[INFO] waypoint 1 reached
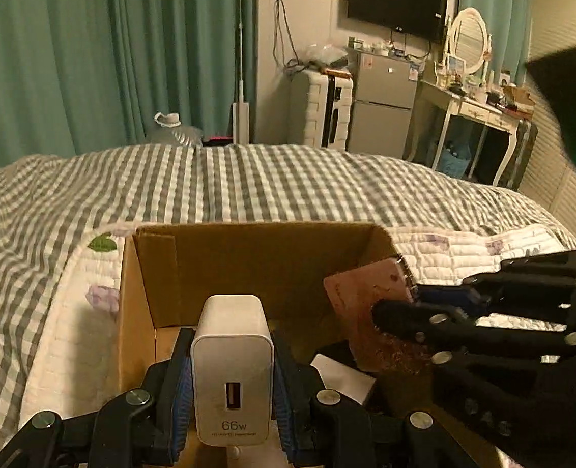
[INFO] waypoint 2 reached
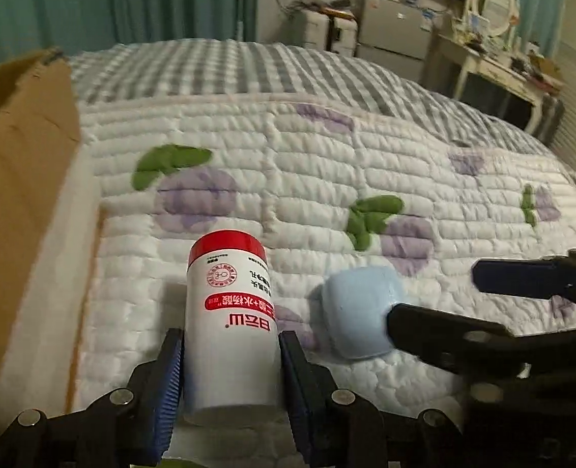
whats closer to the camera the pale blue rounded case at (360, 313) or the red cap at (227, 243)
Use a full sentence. When the pale blue rounded case at (360, 313) and the red cap at (227, 243) are compared by distance to the camera, the closer is the red cap.
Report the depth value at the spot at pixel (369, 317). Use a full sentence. From the viewpoint of this photo, the spot at pixel (369, 317) is 14.8 cm away.
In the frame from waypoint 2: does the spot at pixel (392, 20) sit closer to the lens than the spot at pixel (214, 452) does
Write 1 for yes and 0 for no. 0
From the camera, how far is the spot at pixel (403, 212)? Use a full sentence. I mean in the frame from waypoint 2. The z-distance from the camera to the spot at pixel (403, 212) is 20.2 cm.
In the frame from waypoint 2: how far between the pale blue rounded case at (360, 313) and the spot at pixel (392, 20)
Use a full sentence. From the pale blue rounded case at (360, 313) to the spot at pixel (392, 20) it is 166.8 cm.
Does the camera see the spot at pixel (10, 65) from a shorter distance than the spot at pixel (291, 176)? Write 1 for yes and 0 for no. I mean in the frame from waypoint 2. 1
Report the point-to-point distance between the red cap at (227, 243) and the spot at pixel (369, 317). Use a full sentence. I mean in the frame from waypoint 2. The vector from the red cap at (227, 243) to the spot at pixel (369, 317) has a length of 7.9 cm.
